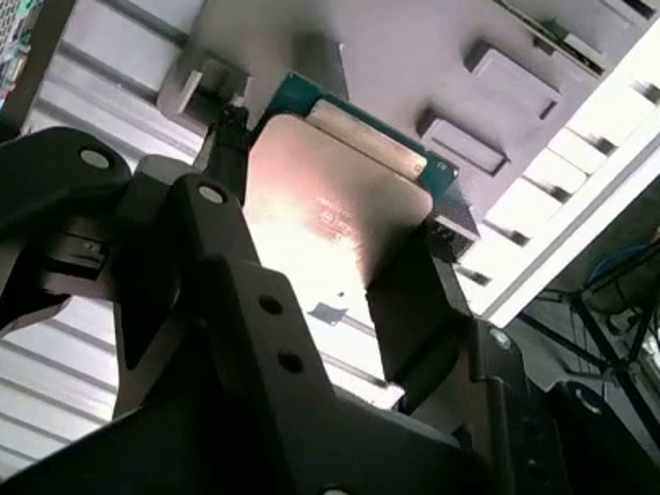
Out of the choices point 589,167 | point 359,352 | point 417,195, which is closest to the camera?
point 417,195

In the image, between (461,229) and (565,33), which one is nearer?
(461,229)

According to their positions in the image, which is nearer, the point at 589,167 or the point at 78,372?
the point at 589,167

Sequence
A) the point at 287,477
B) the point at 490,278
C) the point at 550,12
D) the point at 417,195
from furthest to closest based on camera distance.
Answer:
1. the point at 490,278
2. the point at 550,12
3. the point at 417,195
4. the point at 287,477

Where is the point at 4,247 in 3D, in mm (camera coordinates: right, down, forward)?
(-44, 0, 83)

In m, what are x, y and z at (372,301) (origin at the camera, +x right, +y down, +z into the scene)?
(0.010, 0.013, 0.156)

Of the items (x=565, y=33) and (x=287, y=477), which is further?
(x=565, y=33)

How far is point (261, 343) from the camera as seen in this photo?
77 mm

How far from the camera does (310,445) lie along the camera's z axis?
6.8 centimetres

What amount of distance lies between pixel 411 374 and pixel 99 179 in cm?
7.3

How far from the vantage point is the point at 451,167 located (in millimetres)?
145

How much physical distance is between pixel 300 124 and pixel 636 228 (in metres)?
1.51

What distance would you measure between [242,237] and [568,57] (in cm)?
30.4

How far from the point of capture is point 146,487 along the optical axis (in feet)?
0.20

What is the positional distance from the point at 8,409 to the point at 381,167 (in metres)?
0.50

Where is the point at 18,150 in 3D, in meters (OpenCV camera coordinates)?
(-0.047, -0.015, 0.094)

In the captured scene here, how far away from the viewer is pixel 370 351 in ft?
1.65

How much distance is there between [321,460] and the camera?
0.07m

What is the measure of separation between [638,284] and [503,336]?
1501mm

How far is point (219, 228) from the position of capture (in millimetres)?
99

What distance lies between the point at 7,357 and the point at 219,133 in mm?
438

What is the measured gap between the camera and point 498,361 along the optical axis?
11.4 cm

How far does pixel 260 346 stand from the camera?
0.251 ft
